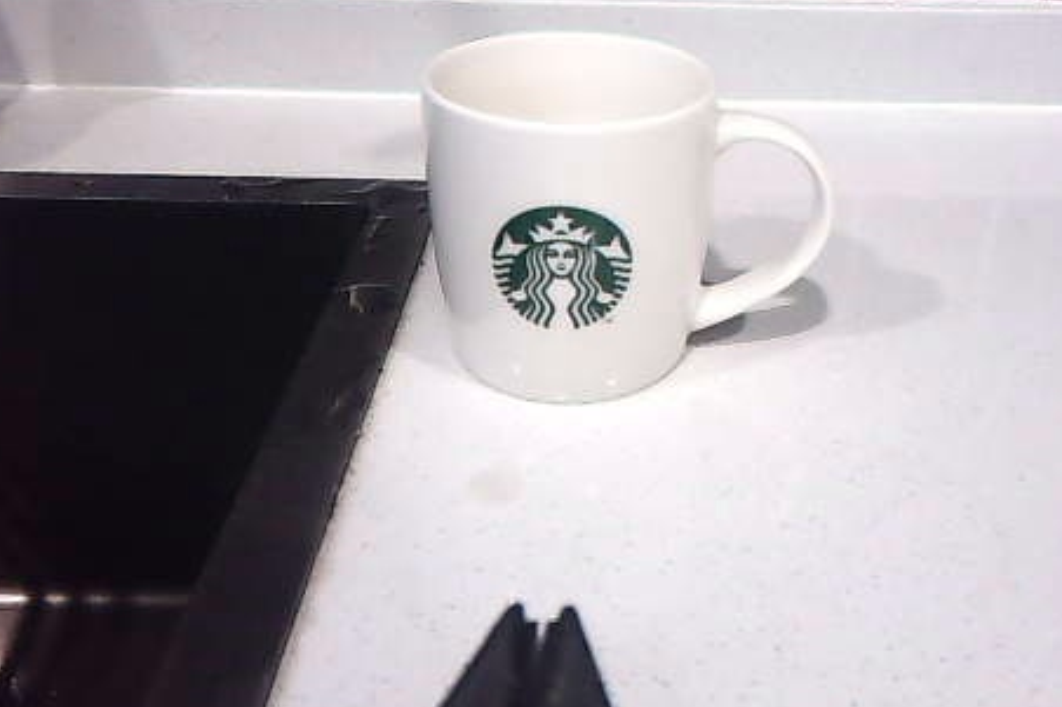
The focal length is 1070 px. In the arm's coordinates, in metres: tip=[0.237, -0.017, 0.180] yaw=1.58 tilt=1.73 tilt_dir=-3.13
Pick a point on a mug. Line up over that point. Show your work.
Mug: pixel (574, 142)
Where the gripper would land: below the picture
Gap right in the picture ≈ -0.014 m
Gap up in the picture ≈ 0.190 m
Picture right, in the arm's axes = (cos(yaw), sin(yaw)) = (cos(1.58), sin(1.58)) = (-0.009, 1.000)
Picture up, in the arm's axes = (-sin(yaw), cos(yaw)) = (-1.000, -0.009)
Move = gap right × picture right + gap up × picture up = -0.014 × (-0.009, 1.000) + 0.190 × (-1.000, -0.009) = (-0.190, -0.016) m
New position = tip + move = (0.237, -0.017) + (-0.190, -0.016) = (0.047, -0.033) m
Distance to move = √((-0.190)² + (-0.016)²) = 0.191 m
Lined up before moving (within 0.02 m)? 0.191 ≥ 0.02, so no
